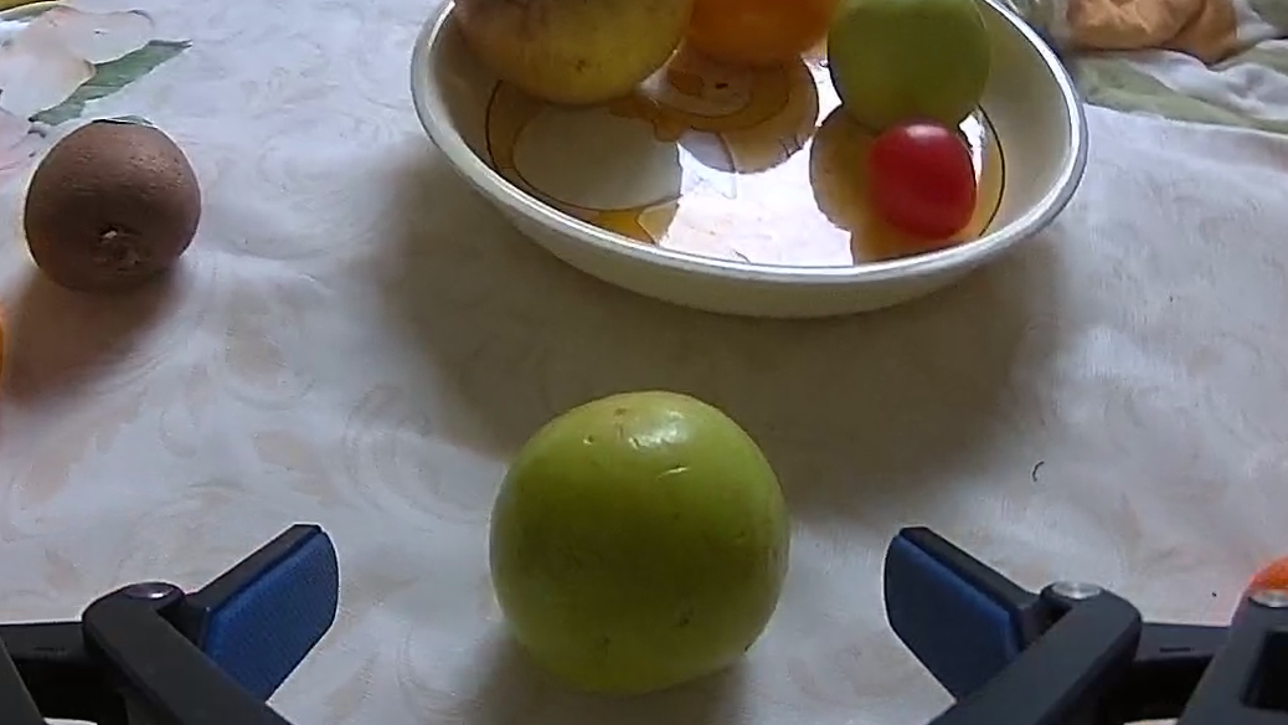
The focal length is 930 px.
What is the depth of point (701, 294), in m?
0.206
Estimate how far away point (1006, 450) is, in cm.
20.2
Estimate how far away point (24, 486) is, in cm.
19.2
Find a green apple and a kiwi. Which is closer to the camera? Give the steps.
Green apple: pixel (637, 531), depth: about 14.3 cm
Kiwi: pixel (112, 201), depth: about 21.4 cm
Comparison: 14.3 < 21.4
Closer: green apple
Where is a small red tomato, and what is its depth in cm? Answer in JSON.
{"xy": [918, 168], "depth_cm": 23.0}
